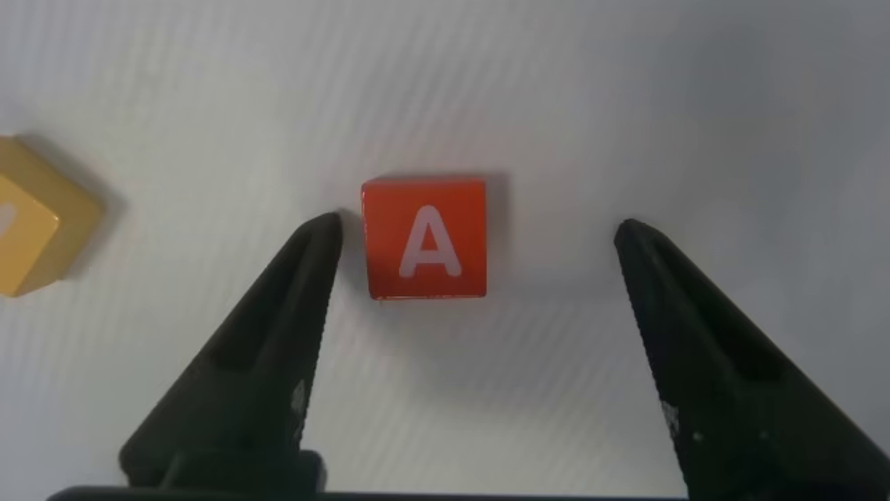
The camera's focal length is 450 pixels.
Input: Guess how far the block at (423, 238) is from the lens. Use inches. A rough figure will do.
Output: 4 in
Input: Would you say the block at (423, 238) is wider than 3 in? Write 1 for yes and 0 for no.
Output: 0
